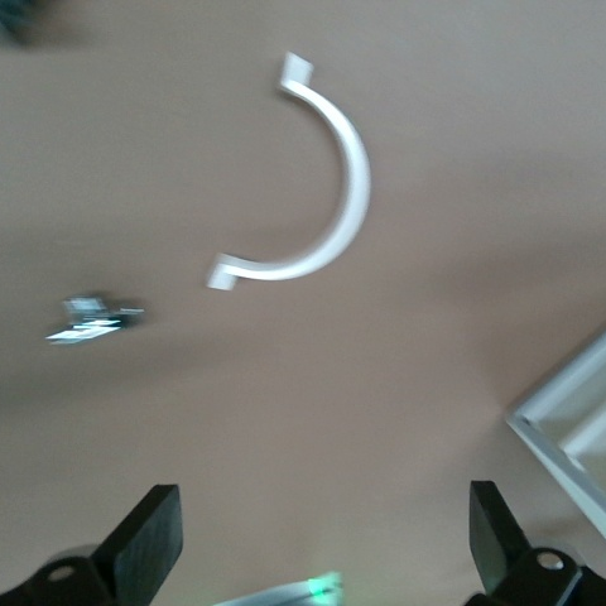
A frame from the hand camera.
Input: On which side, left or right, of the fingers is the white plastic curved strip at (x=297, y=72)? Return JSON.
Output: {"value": "left"}
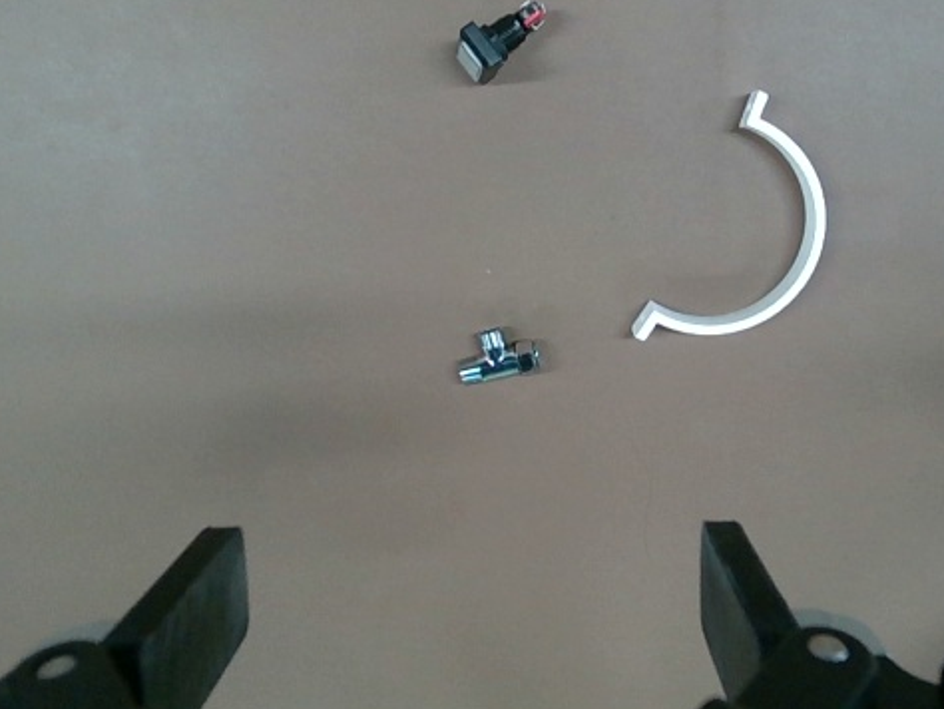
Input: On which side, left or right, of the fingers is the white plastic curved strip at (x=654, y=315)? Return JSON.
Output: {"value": "right"}
